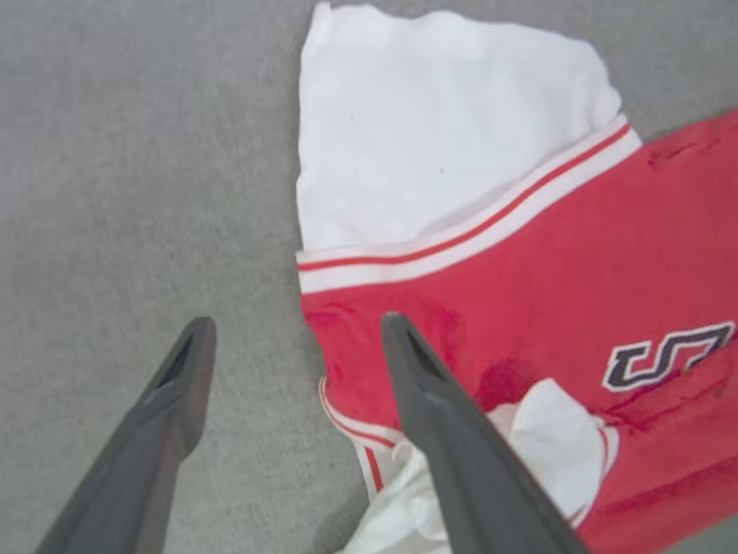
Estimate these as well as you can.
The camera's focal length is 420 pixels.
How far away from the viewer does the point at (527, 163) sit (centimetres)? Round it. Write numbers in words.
Twenty-two centimetres.
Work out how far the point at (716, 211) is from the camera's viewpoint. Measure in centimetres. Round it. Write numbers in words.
Twenty-four centimetres.
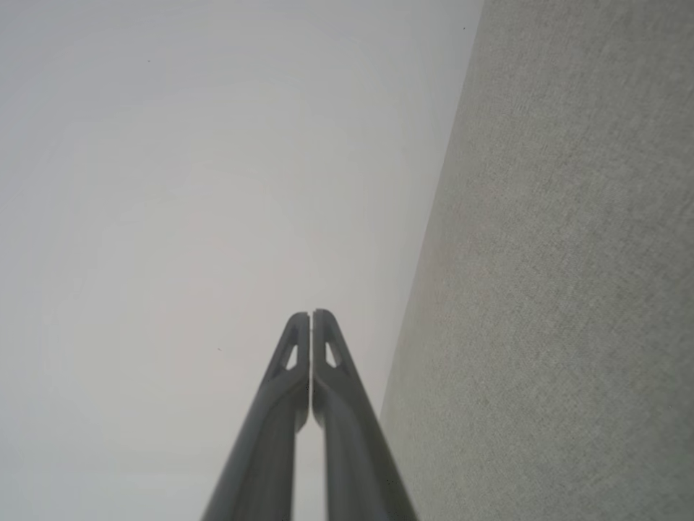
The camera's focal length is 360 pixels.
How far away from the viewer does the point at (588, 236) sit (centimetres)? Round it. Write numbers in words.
Eighteen centimetres.
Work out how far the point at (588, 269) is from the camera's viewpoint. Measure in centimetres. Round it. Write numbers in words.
Eighteen centimetres.
